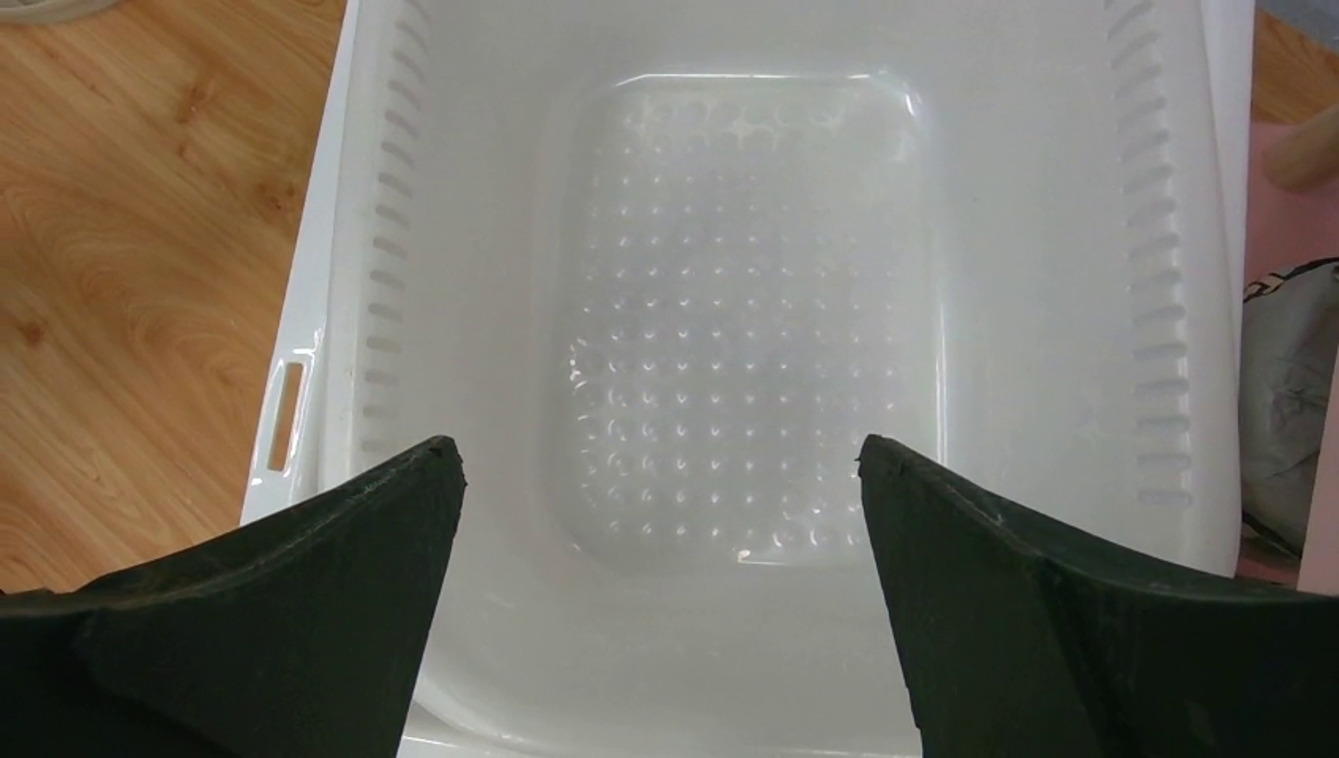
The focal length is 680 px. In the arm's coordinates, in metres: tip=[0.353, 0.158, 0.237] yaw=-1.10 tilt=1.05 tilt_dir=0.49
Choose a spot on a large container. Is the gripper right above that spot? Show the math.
Large container: pixel (746, 229)
Where the gripper would land: (671, 478)
Gap right in the image ≈ 0.043 m
Gap up in the image ≈ 0.137 m
Image right, in the arm's axes = (cos(yaw), sin(yaw)) = (cos(-1.10), sin(-1.10)) = (0.454, -0.891)
Image up, in the arm's axes = (-sin(yaw), cos(yaw)) = (0.891, 0.454)
Move = gap right × image right + gap up × image up = 0.043 × (0.454, -0.891) + 0.137 × (0.891, 0.454) = (0.142, 0.024) m
Target = tip + move = (0.353, 0.158) + (0.142, 0.024) = (0.495, 0.182) m
Length of the move = √(0.142² + 0.024²) = 0.144 m
Lined up (within 0.02 m)? 0.144 ≥ 0.02, so no
